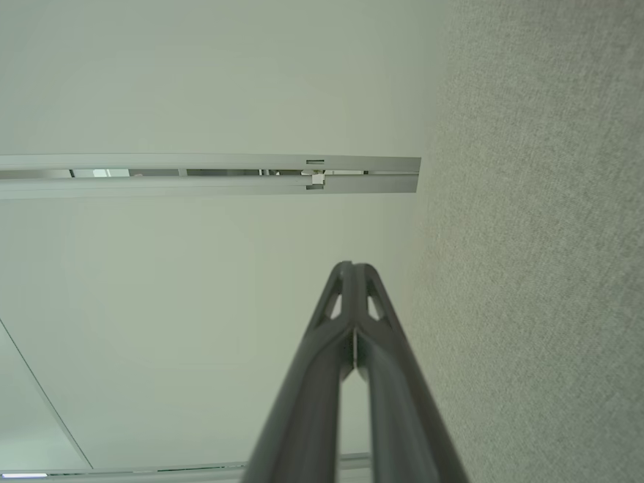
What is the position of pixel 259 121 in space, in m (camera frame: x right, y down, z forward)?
(-0.097, -0.190, 0.582)

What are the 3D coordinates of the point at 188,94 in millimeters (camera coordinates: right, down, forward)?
(-200, -222, 558)

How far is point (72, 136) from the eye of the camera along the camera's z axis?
0.58 metres

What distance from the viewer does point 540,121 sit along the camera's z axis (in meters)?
0.18

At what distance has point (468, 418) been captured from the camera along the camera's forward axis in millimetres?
274

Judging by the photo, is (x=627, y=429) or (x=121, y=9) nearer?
(x=627, y=429)

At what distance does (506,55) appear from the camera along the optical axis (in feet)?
0.70

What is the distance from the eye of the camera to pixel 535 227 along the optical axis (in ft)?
0.61

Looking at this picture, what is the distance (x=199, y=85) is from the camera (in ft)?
1.82

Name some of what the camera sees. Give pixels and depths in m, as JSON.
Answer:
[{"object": "pale rail", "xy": [165, 187], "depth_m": 0.621}, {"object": "grey weave", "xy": [605, 237], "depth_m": 0.142}]

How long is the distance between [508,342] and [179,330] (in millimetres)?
709

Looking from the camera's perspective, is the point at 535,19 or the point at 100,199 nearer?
the point at 535,19

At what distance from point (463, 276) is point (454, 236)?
0.04 m

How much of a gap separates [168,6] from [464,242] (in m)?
0.51

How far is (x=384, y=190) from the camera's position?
660 mm

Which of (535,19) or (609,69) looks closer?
(609,69)

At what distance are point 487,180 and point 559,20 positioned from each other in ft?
0.32

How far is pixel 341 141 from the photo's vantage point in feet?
2.01
